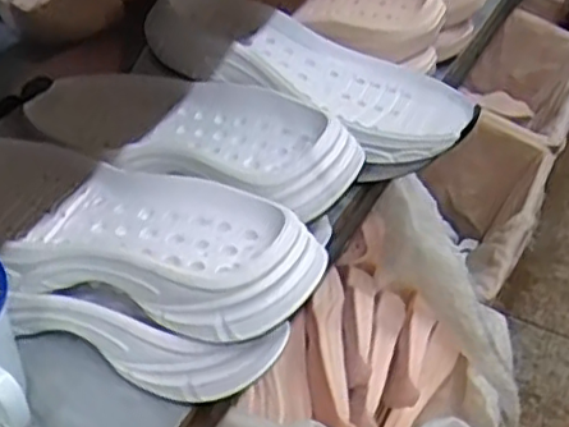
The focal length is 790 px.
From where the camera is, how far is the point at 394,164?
650mm

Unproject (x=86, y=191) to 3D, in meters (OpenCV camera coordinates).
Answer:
(-0.145, -0.016, 0.575)

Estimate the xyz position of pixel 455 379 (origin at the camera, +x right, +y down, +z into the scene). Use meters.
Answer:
(0.230, 0.222, 1.064)

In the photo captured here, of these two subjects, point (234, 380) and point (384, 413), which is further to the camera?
point (384, 413)

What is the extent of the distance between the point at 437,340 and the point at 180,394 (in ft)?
2.02

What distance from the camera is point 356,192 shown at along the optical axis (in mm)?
685

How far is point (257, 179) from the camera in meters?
0.55

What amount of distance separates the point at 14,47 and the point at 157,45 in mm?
237

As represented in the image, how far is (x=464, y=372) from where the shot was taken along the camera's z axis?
105.4 cm

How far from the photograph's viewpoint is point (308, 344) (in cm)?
103.2

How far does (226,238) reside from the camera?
1.647 ft

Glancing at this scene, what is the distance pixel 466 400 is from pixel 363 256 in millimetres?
251

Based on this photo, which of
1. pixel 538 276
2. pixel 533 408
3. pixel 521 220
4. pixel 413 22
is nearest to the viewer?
pixel 413 22

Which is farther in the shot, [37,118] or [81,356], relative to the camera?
[37,118]

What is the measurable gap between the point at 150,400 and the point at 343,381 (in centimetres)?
50.7

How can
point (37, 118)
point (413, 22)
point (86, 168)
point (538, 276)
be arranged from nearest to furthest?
point (86, 168)
point (37, 118)
point (413, 22)
point (538, 276)

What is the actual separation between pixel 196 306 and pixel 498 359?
65.9 centimetres

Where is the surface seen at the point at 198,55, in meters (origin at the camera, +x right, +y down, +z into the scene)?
(-0.076, -0.139, 0.693)

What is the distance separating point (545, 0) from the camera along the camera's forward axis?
6.028 ft

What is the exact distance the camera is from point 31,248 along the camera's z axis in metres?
0.51

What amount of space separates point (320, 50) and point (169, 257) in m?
0.29

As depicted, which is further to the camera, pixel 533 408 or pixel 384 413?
pixel 533 408

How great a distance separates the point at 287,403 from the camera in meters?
1.01
